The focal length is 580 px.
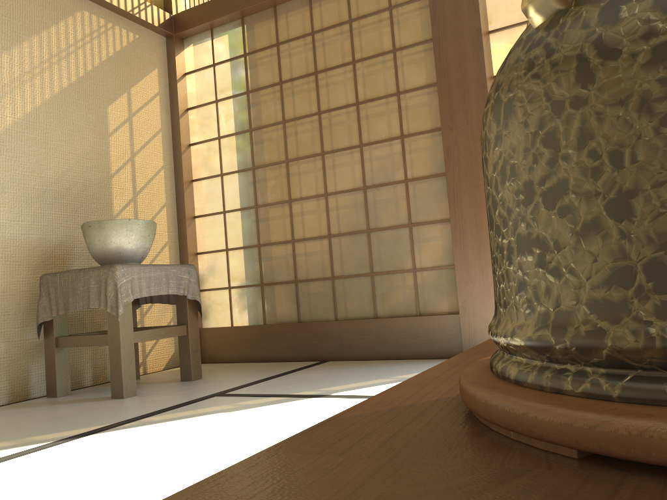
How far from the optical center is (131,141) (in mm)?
3591

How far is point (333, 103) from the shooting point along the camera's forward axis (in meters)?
3.45

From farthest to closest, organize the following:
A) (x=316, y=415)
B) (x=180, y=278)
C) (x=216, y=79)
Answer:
1. (x=216, y=79)
2. (x=180, y=278)
3. (x=316, y=415)

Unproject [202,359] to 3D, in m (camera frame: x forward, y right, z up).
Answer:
(3.80, -0.86, -0.72)

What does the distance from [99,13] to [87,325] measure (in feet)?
6.11

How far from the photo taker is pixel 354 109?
3383mm

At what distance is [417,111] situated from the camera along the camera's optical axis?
3.20 meters

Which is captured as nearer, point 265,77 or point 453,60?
point 453,60

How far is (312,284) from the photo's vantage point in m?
3.48

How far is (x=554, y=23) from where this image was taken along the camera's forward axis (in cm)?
19

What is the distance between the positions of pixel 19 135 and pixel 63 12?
0.82 meters

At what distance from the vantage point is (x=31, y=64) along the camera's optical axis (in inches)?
119

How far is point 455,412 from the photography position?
22 centimetres

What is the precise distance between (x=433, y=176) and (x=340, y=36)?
1053mm

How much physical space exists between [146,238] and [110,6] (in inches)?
63.8

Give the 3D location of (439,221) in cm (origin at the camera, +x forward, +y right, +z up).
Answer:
(312, 57, 15)

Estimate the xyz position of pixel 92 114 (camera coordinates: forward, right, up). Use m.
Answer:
(3.34, -1.40, 0.78)

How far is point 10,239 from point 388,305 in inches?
77.6

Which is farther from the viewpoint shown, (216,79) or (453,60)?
(216,79)

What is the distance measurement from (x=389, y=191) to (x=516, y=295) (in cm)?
310

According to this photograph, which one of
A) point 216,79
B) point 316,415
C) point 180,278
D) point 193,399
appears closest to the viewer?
point 316,415

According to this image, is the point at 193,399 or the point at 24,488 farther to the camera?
the point at 193,399

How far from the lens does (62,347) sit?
9.10 ft
